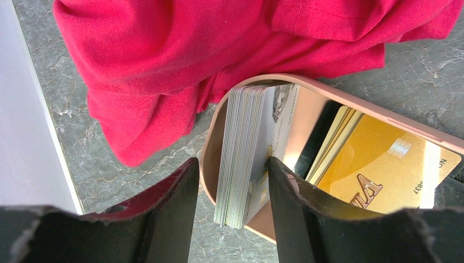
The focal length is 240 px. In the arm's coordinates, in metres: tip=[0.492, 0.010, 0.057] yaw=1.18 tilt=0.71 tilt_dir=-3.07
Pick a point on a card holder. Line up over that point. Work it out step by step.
Card holder: pixel (326, 94)
Spot straight below the gripper: (232, 161)
Gap right in the picture ≈ 0.051 m
Gap up in the picture ≈ 0.044 m
Picture right, in the arm's axes = (cos(yaw), sin(yaw)) = (cos(1.18), sin(1.18)) = (0.381, 0.925)
Picture up, in the arm's axes = (-sin(yaw), cos(yaw)) = (-0.925, 0.381)
Move = gap right × picture right + gap up × picture up = 0.051 × (0.381, 0.925) + 0.044 × (-0.925, 0.381) = (-0.021, 0.064) m
Goal = tip + move = (0.492, 0.010) + (-0.021, 0.064) = (0.471, 0.074) m
Distance to move = √((-0.021)² + 0.064²) = 0.067 m
Already lined up (within 0.02 m)? 0.067 ≥ 0.02, so no
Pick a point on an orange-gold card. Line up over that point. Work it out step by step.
Orange-gold card: pixel (389, 167)
Spot straight below the gripper: (232, 161)
Gap right in the picture ≈ 0.090 m
Gap up in the picture ≈ 0.000 m
Picture right, in the arm's axes = (cos(yaw), sin(yaw)) = (cos(1.18), sin(1.18)) = (0.381, 0.925)
Picture up, in the arm's axes = (-sin(yaw), cos(yaw)) = (-0.925, 0.381)
Move = gap right × picture right + gap up × picture up = 0.090 × (0.381, 0.925) + 0.000 × (-0.925, 0.381) = (0.034, 0.083) m
Goal = tip + move = (0.492, 0.010) + (0.034, 0.083) = (0.526, 0.093) m
Distance to move = √(0.034² + 0.083²) = 0.090 m
Already lined up (within 0.02 m)? 0.090 ≥ 0.02, so no
